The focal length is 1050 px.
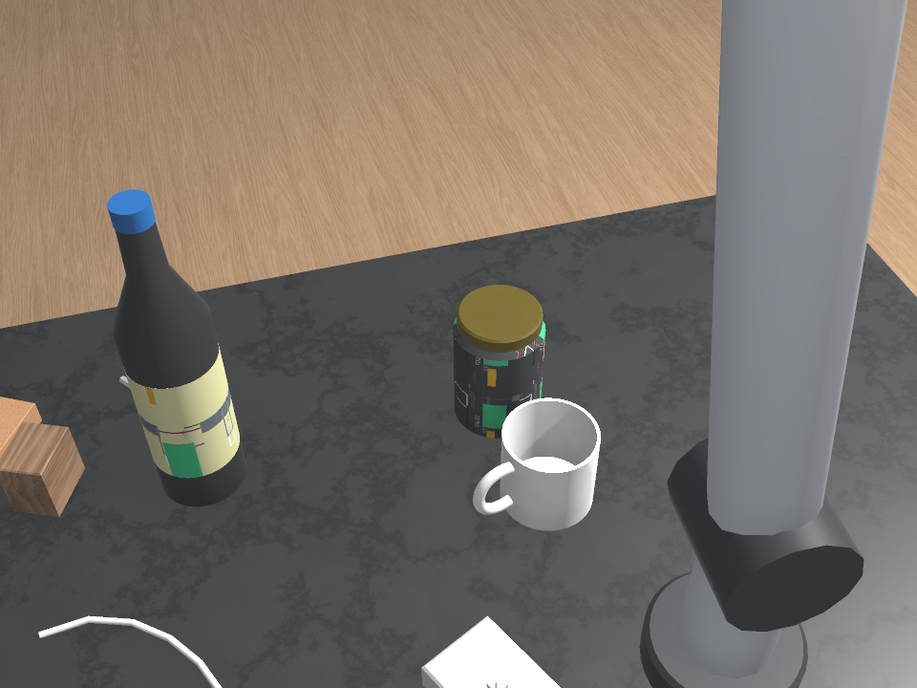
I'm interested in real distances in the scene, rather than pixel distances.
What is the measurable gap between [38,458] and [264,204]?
1.712 metres

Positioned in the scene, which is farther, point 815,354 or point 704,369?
point 704,369

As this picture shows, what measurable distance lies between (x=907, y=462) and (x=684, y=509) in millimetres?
359

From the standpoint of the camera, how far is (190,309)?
31.44 inches

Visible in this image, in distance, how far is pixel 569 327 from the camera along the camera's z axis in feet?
3.552

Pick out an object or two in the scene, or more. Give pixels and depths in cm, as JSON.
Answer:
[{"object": "jar", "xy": [496, 356], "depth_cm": 89.8}, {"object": "block", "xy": [40, 468], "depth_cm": 87.8}]

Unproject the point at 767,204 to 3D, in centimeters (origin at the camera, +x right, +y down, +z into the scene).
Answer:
(13.6, -6.1, 46.3)

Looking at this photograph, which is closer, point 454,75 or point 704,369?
point 704,369

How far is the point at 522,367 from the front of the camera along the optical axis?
90.9 cm

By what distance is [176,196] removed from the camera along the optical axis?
8.419 ft

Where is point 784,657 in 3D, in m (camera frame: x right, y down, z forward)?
(0.241, 0.231, 0.775)

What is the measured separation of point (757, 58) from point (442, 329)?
684mm

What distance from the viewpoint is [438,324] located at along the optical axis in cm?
108.7

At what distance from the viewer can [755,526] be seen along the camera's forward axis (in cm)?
63.6

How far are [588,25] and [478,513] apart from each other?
8.360 feet

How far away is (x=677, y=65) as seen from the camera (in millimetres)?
3000

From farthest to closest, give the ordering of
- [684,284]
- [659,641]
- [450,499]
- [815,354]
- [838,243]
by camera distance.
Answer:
[684,284]
[450,499]
[659,641]
[815,354]
[838,243]

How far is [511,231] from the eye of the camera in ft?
8.058
